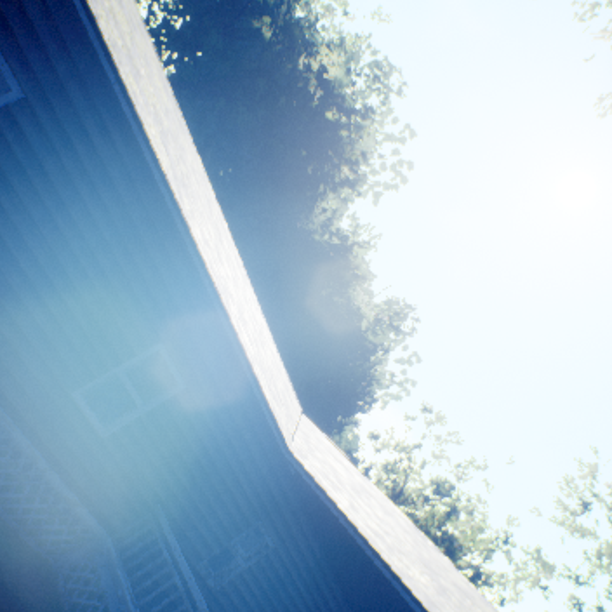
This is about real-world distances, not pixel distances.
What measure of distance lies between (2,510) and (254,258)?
36778 mm

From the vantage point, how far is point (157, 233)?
825 cm

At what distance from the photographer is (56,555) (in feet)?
31.1

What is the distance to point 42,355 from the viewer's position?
8012 millimetres

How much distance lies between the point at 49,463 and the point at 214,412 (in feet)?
9.32

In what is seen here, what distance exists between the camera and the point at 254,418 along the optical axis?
10544 millimetres

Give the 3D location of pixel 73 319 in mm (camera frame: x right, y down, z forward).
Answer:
(-3435, 201, 8063)

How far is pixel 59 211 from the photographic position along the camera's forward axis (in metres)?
7.44

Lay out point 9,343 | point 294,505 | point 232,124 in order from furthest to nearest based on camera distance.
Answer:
point 232,124 > point 294,505 > point 9,343

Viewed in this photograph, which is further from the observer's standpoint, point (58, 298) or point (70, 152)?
point (58, 298)

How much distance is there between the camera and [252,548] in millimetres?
20247

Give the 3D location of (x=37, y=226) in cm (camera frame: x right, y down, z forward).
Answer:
(-362, -105, 737)

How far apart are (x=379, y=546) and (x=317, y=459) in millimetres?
3146

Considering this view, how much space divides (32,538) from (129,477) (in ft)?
6.01

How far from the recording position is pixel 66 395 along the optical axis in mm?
8427

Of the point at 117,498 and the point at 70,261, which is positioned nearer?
the point at 70,261

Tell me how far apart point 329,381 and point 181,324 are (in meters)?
41.4

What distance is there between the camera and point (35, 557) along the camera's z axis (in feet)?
29.7

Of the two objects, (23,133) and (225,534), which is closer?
(23,133)

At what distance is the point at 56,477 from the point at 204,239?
14.9ft

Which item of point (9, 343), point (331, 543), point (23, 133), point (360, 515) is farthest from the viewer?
point (331, 543)

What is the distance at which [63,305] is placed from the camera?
26.0ft

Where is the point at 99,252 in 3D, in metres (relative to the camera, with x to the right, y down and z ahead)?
(-2.98, -0.75, 7.92)
